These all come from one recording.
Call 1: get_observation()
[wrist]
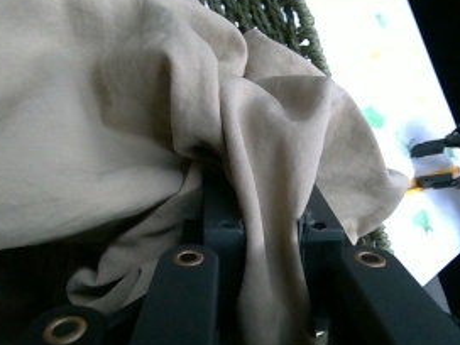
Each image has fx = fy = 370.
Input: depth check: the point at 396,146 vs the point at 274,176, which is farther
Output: the point at 396,146
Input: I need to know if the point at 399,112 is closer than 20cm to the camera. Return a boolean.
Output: false
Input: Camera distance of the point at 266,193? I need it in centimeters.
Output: 8.8cm
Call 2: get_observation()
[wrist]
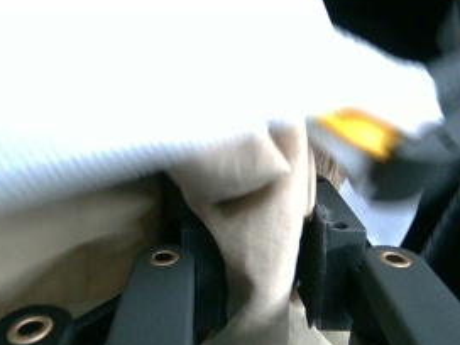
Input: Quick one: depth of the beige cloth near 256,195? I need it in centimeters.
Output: 7.8cm
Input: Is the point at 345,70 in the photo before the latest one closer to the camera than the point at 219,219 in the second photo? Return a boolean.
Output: false
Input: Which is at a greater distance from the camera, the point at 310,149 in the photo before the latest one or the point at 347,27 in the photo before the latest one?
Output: the point at 347,27 in the photo before the latest one
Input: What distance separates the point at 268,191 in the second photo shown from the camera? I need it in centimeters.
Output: 7.8cm
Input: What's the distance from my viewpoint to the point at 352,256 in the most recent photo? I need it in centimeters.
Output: 7.6cm
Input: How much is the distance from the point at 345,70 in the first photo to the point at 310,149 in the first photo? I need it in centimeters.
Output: 39.6cm
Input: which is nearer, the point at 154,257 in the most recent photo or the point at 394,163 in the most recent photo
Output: the point at 154,257 in the most recent photo
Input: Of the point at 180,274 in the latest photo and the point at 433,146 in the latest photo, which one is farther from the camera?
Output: the point at 433,146 in the latest photo
